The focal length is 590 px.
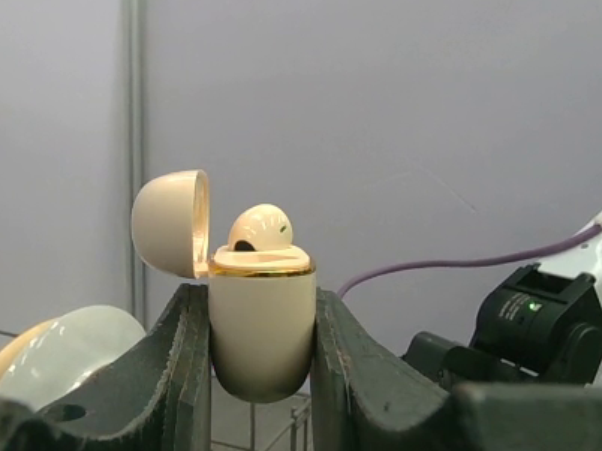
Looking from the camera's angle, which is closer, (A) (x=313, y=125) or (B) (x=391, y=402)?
(B) (x=391, y=402)

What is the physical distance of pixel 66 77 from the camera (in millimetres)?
904

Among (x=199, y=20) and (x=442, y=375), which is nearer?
(x=442, y=375)

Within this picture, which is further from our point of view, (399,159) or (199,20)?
(199,20)

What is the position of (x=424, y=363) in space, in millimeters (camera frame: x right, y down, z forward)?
(80, 90, 386)

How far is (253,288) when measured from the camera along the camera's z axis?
4.37 inches

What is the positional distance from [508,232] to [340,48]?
0.358 metres

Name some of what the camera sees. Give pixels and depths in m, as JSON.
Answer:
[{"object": "cream charging case", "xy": [262, 322], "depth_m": 0.112}]

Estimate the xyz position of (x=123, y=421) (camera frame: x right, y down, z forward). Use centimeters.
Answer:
(-2.0, 2.2, 6.6)

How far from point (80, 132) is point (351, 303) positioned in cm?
51.2

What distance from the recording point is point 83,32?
92.6cm

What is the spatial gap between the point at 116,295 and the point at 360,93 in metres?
0.554

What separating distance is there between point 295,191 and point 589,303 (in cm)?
56.9

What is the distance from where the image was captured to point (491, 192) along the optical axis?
0.810 m

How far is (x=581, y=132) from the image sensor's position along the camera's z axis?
760mm

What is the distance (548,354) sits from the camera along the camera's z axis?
393 millimetres

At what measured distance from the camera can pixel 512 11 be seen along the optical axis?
77.8 centimetres

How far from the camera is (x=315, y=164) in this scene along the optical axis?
91.1cm
